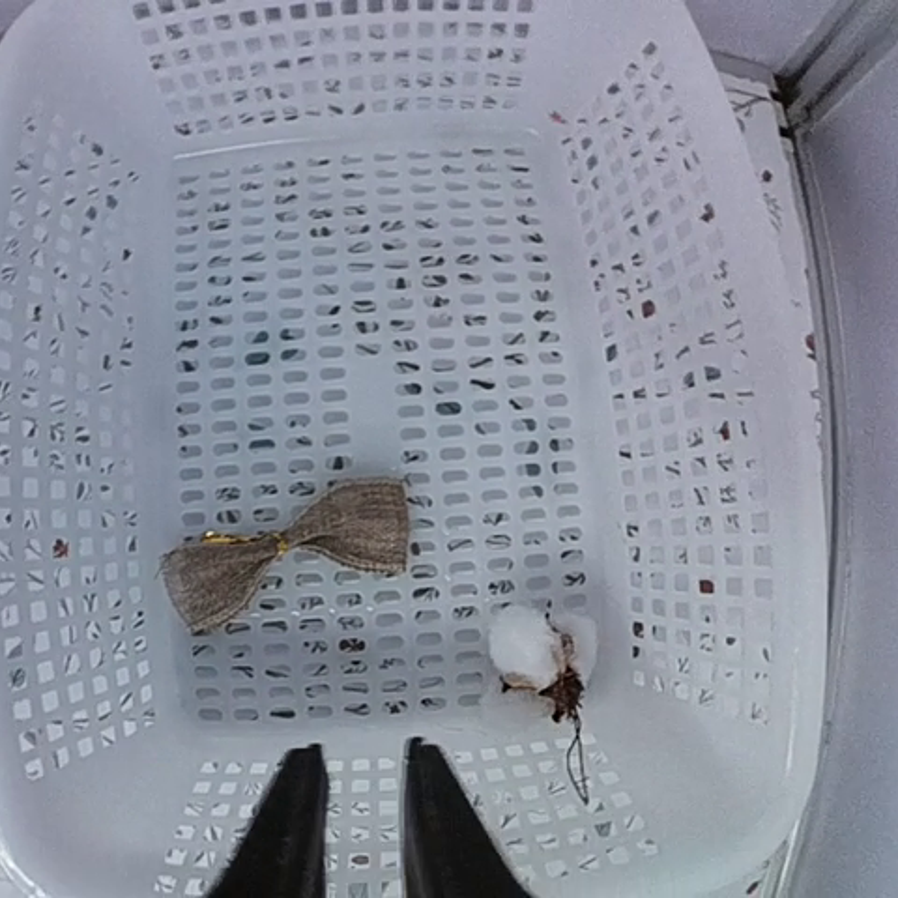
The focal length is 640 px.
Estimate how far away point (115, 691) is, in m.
0.224
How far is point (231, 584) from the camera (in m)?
0.253
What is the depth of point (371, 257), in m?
0.277
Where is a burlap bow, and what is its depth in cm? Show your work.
Location: (358, 524)
Edges: (169, 589), (407, 517)
Size in the image = √((407 - 169)² + (589 - 517)²) = 249 px
Actual size ≈ 10.4 cm
Depth = focal length × actual size / size in the image = 640 × 10.4 / 249 = 26.7 cm
